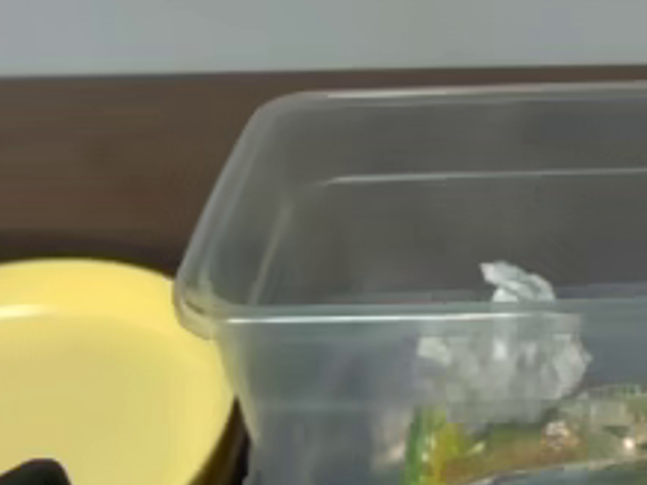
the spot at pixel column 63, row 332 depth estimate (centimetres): 41.5
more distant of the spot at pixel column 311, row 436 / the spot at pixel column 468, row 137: spot at pixel column 468, row 137
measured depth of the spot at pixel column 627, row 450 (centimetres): 27.5
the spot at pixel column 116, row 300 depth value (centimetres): 41.5
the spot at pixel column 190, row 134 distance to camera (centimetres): 57.7
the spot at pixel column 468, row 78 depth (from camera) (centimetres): 60.3
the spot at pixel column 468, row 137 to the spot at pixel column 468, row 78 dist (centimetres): 27.6
